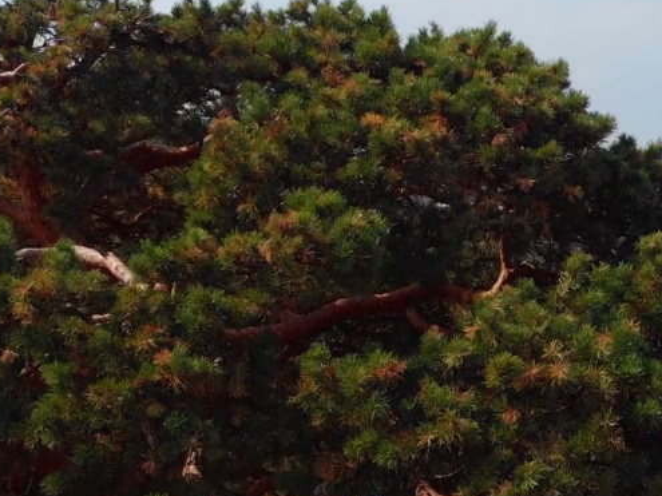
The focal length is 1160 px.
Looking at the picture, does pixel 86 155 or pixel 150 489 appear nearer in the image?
pixel 150 489

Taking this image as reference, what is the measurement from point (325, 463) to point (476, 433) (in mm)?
701

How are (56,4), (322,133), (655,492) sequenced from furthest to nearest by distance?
1. (56,4)
2. (322,133)
3. (655,492)

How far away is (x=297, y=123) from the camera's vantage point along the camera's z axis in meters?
5.70

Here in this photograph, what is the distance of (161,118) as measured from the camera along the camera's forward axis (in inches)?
269

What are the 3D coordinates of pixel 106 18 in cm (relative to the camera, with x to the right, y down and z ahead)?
(-121, -125, 668)

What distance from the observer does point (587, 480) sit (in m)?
4.35

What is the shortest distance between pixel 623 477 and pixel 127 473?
6.77ft

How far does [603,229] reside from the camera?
635cm

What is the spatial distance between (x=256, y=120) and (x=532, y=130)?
1.41 meters

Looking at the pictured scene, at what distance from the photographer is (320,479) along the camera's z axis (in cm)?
488

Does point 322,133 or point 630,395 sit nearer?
point 630,395

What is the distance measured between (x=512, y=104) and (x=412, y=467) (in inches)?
82.1

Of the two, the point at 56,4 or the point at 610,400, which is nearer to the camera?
the point at 610,400

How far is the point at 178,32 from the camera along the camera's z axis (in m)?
6.97

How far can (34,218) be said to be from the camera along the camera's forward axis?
6870 mm

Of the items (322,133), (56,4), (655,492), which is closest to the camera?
(655,492)

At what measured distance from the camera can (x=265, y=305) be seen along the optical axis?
5062 mm

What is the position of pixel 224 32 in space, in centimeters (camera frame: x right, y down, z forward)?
(-62, -128, 721)

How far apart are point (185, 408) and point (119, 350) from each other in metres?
0.34

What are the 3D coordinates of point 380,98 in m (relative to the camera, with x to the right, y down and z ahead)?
(0.26, -0.76, 5.96)

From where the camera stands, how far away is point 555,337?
4613 mm

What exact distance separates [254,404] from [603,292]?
1636 mm
